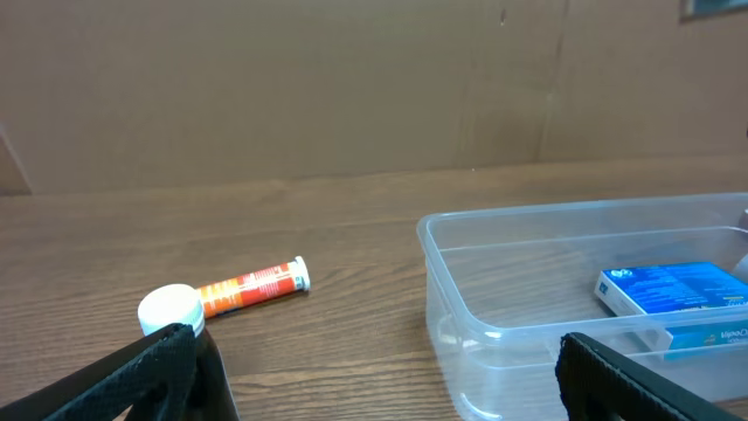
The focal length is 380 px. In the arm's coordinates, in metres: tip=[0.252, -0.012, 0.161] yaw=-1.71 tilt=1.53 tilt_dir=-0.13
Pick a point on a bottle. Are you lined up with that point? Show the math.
Bottle: at (170, 305)
Going straight down, the gripper lands: below the image
Error right in the image ≈ -0.106 m
Error up in the image ≈ 0.081 m
Image right, in the arm's axes = (cos(yaw), sin(yaw)) = (cos(-1.71), sin(-1.71)) = (-0.139, -0.990)
Image up, in the arm's axes = (-sin(yaw), cos(yaw)) = (0.990, -0.139)
Move = error right * image right + error up * image up = -0.106 * (-0.139, -0.990) + 0.081 * (0.990, -0.139) = (0.095, 0.094) m
New position = tip + move = (0.252, -0.012) + (0.095, 0.094) = (0.347, 0.082) m
Length of the move = sqrt(0.095^2 + 0.094^2) = 0.134 m
Lined up (within 0.02 m)? 0.134 >= 0.02, so no
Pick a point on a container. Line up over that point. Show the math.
Container: at (518, 259)
Going straight down, the gripper lands: below the image
Error right in the image ≈ 0.127 m
Error up in the image ≈ 0.211 m
Image right, in the arm's axes = (cos(yaw), sin(yaw)) = (cos(-1.71), sin(-1.71)) = (-0.139, -0.990)
Image up, in the arm's axes = (-sin(yaw), cos(yaw)) = (0.990, -0.139)
Move = error right * image right + error up * image up = 0.127 * (-0.139, -0.990) + 0.211 * (0.990, -0.139) = (0.191, -0.155) m
New position = tip + move = (0.252, -0.012) + (0.191, -0.155) = (0.443, -0.167) m
Length of the move = sqrt(0.191^2 + (-0.155)^2) = 0.246 m
Lined up to begin with (within 0.02 m)? 0.246 >= 0.02, so no
